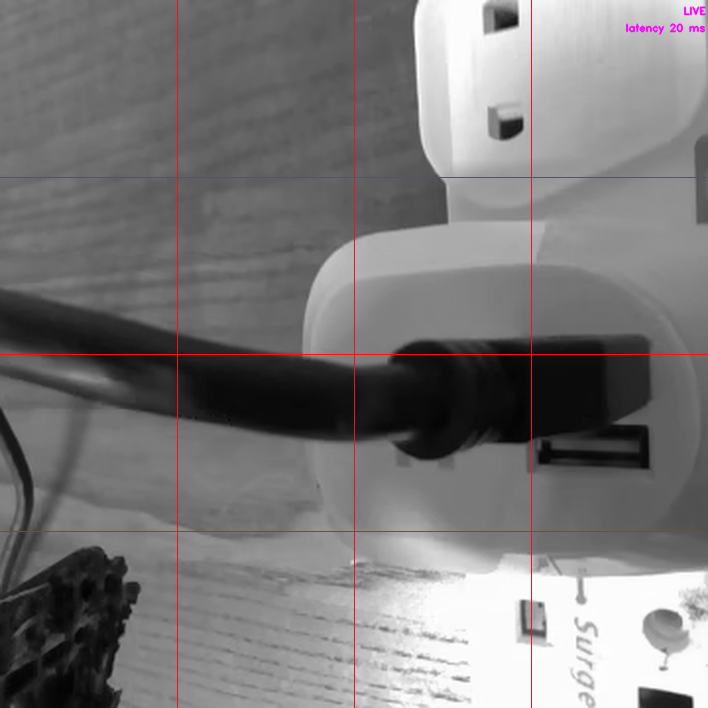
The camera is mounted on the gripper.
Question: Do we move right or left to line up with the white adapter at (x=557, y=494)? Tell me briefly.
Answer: Confirmed: right.

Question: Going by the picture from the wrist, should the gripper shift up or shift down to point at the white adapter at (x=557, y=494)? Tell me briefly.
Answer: In the picture, up.

